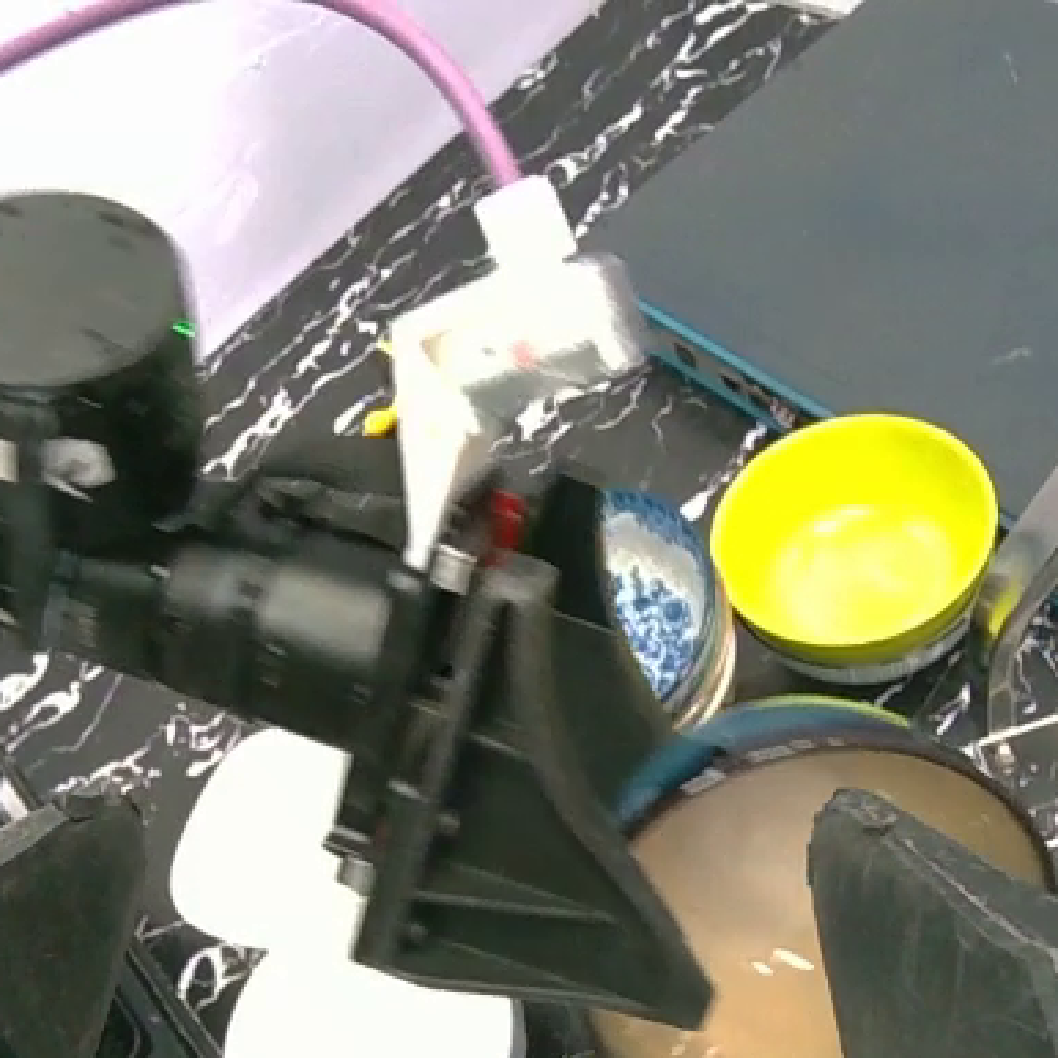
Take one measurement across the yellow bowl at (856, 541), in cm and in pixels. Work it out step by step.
Actual size ≈ 11.7 cm
Edge pixels: (803, 673), (896, 415)
Apparent size = √((896 − 803)² + (673 − 415)²) = 274 px
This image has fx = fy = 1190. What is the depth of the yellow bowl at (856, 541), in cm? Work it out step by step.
Distance = focal length × actual size / apparent size = 1190 × 11.7 / 274 = 50.8 cm
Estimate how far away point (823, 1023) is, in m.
0.30
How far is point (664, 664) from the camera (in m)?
0.49
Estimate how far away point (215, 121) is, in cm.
74.5
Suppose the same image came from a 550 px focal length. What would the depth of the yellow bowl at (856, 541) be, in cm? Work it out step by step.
Distance = focal length × actual size / apparent size = 550 × 11.7 / 274 = 23.5 cm
